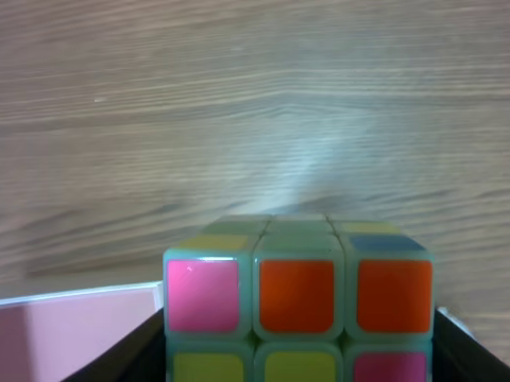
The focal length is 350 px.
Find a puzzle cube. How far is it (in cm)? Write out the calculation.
Location: (300, 270)
Edges: (253, 287), (343, 287)
Size in the image = 343 − 253 = 90 px
Physical size ≈ 1.8 cm
Depth = focal length × physical size / size in the image = 350 × 1.8 / 90 = 7.0 cm
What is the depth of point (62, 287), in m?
0.281
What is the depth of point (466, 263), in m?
0.322
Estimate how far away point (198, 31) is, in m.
0.338
